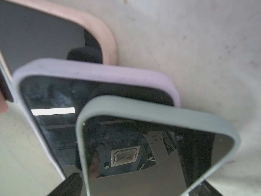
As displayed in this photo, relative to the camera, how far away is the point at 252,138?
5.5 centimetres

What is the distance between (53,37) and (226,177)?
0.129 metres

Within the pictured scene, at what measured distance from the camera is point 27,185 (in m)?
0.131

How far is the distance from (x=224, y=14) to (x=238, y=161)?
0.072m

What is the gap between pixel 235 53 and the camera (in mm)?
43

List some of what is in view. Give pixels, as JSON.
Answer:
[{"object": "pale green case", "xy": [158, 111]}, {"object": "lilac-cased phone", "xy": [96, 73]}]

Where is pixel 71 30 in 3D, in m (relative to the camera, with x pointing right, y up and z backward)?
(-0.027, 0.029, -0.058)

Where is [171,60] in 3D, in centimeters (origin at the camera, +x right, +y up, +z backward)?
(1.8, 1.5, -5.2)

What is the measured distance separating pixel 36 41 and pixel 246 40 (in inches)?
3.66

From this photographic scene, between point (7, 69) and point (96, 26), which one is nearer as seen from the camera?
point (96, 26)

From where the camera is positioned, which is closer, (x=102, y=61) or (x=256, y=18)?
(x=256, y=18)

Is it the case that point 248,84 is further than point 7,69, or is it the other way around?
point 7,69

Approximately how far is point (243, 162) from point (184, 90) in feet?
0.178

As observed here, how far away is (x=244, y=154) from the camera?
0.198 ft

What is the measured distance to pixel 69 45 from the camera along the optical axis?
0.062m

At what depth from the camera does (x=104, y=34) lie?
0.056 metres

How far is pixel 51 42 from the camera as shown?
2.52 inches

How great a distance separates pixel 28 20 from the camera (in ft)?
0.203
